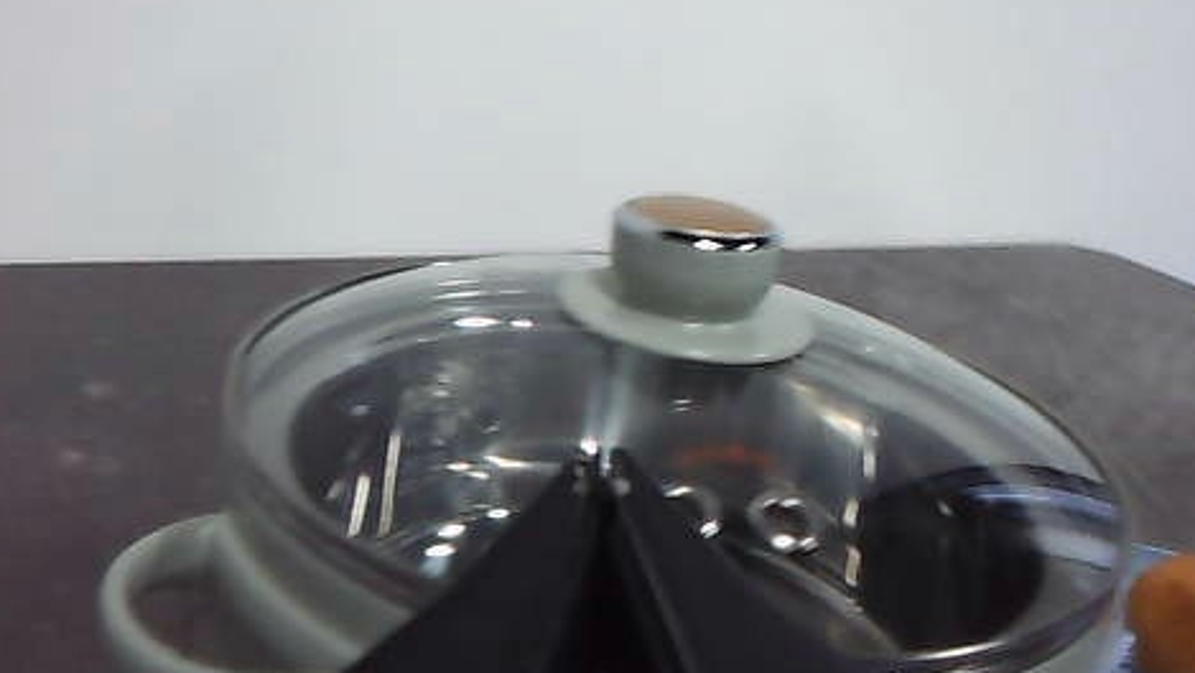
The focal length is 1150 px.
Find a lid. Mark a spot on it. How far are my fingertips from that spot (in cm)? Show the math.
Where the fingertips would meet: pixel (599, 487), depth ≈ 13.3 cm
Lid: pixel (905, 506), depth ≈ 30.9 cm
Ahead = object depth − fingertip depth = 30.9 − 13.3 = 17.6 cm
Right of the fingertips ≈ 8.1 cm
Down from the fingertips ≈ 4.0 cm
Straight-line distance = √(ahead² + right² + down²) = √(17.6² + 8.1² + 4.0²) = 19.8 cm
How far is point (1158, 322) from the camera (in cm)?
96.9
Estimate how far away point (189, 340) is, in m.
0.656
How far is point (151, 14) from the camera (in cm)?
74.1
